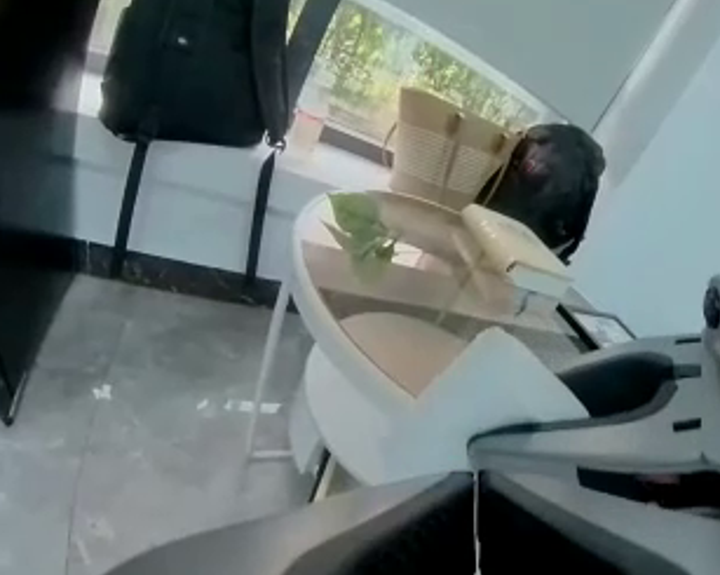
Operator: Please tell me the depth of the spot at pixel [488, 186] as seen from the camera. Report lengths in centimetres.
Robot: 96.0 centimetres
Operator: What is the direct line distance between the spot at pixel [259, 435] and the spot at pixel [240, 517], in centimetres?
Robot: 17.4 centimetres
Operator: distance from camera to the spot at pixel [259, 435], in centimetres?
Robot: 72.7 centimetres
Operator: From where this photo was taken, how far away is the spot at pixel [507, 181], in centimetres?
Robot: 91.6 centimetres
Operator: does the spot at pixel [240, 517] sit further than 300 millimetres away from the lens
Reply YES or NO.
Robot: YES
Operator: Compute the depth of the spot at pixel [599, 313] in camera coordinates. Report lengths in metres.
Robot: 0.615 metres
